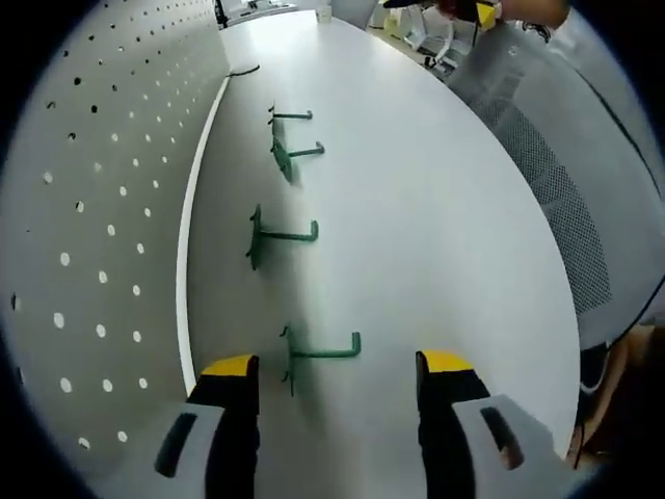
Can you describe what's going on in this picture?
A gripper with yellow-tipped fingers is positioned over a white table where several green hooks are laid out in a row. A white panel full of holes stands along the left side, and a grey chair with a mesh section is on the right.

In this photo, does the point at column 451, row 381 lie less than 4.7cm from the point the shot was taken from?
Nope

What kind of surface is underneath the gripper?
It is a smooth, white tabletop.

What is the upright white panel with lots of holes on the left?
A pegboard

